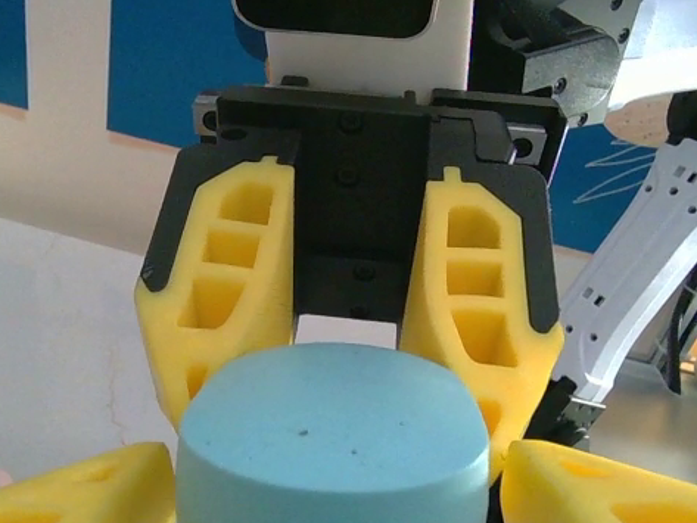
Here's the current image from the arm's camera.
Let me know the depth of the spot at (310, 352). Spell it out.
ninety-three millimetres

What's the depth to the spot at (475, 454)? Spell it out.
seventy-three millimetres

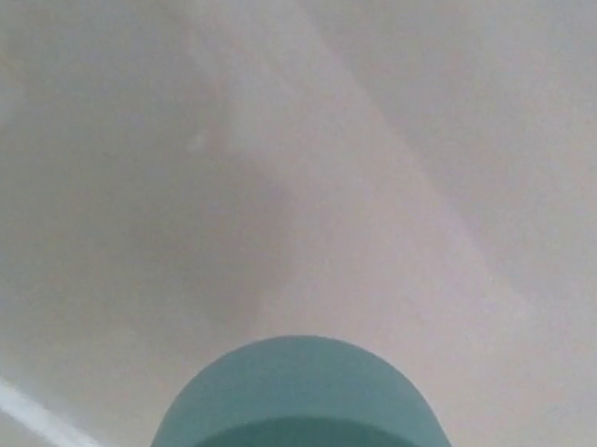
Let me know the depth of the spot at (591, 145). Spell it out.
one hundred forty-four millimetres

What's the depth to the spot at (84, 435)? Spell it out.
one hundred twenty-seven millimetres

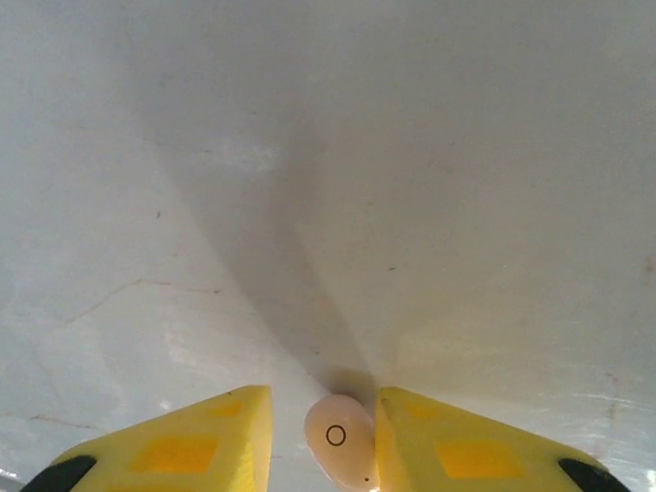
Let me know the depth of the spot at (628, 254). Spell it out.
sixty-eight millimetres

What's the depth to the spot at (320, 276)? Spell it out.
eighty-six millimetres

